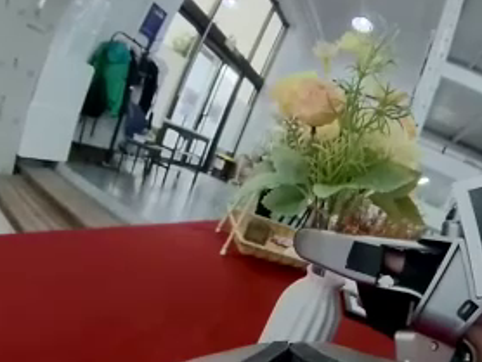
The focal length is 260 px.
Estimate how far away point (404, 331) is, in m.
0.157
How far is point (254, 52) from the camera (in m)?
5.018
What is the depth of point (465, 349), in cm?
13.5
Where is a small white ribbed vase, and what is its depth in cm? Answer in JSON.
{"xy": [307, 310], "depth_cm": 20.8}
